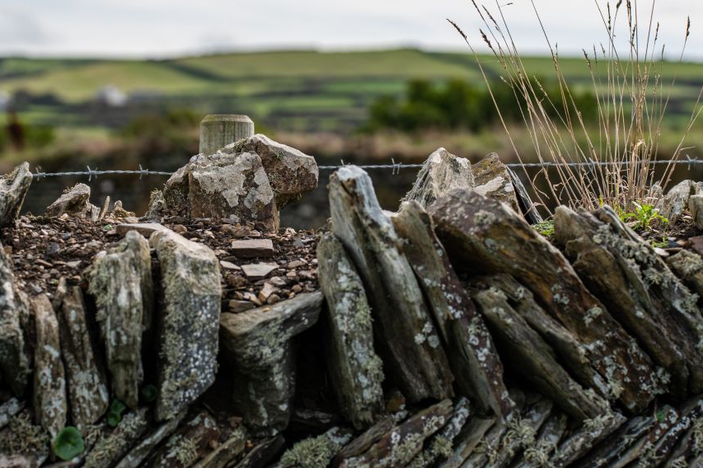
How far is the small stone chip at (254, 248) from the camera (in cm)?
478.5
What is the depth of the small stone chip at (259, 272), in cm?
458.2
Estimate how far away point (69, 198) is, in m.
5.652
